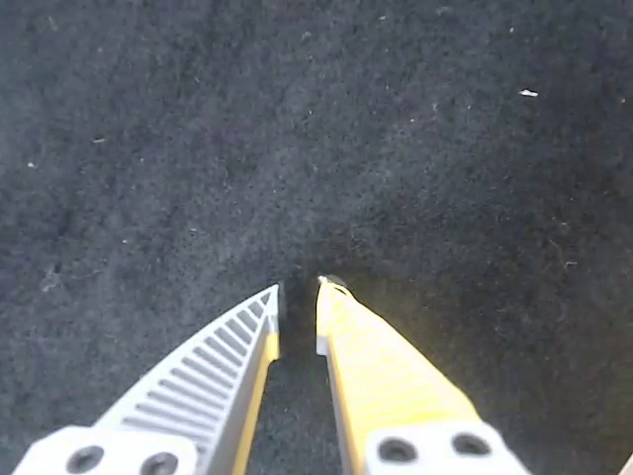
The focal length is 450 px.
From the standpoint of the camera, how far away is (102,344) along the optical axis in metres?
0.134

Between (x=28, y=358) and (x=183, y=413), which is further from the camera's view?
(x=28, y=358)

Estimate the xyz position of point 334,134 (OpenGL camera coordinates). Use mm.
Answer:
(8, 27, -125)

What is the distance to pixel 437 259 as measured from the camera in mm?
129

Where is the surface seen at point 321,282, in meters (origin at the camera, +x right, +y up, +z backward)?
(0.005, -0.014, -0.126)

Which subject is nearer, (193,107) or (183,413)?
(183,413)

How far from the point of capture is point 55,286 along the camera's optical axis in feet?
0.432

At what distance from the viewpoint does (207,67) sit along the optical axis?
0.123 metres

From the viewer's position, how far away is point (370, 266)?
0.130m

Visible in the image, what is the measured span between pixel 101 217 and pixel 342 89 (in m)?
0.077

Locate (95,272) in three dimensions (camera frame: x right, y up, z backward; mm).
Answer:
(-61, -12, -131)

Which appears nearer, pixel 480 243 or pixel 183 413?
pixel 183 413

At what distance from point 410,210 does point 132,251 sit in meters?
0.081

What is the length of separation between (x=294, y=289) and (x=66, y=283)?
0.217ft

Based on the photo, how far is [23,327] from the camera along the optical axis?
0.438 ft

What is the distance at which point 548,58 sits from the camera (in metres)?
0.122

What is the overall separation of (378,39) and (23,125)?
101 millimetres

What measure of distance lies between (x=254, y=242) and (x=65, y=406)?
76mm

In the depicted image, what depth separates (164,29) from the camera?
0.121 m

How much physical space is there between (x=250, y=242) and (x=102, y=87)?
59 millimetres

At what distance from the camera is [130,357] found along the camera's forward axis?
134 millimetres
